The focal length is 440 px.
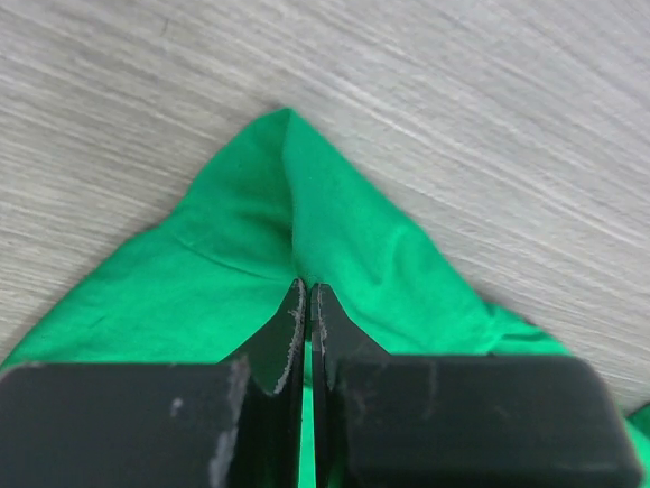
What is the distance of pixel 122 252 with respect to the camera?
18.6 cm

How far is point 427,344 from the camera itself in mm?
248

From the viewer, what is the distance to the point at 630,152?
0.269 meters

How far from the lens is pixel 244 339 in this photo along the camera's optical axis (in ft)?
0.700

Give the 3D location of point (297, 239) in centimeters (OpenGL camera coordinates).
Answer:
(-1.2, 0.2, -20.0)

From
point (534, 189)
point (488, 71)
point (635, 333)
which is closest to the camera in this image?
point (488, 71)

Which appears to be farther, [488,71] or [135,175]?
[488,71]

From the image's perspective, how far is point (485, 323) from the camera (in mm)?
255

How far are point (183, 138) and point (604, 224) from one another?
258mm

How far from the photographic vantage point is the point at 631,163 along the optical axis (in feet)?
0.891

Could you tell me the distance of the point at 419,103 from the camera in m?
0.216

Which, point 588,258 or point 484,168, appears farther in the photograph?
point 588,258

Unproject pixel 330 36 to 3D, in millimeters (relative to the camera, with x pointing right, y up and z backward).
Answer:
(2, 92, -193)

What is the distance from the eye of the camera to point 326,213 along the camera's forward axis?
0.204 meters

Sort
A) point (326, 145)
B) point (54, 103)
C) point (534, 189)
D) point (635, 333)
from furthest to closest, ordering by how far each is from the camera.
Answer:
point (635, 333) > point (534, 189) > point (326, 145) > point (54, 103)

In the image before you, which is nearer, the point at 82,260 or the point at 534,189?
the point at 82,260

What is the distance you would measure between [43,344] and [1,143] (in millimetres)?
83

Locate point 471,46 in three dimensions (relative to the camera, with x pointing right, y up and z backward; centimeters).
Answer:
(7.3, 9.8, -21.6)

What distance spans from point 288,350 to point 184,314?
0.417 feet

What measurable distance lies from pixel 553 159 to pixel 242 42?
183mm

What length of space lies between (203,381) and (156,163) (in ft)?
0.555

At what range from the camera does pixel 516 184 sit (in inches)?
9.74

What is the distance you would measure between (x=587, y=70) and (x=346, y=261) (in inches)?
6.89
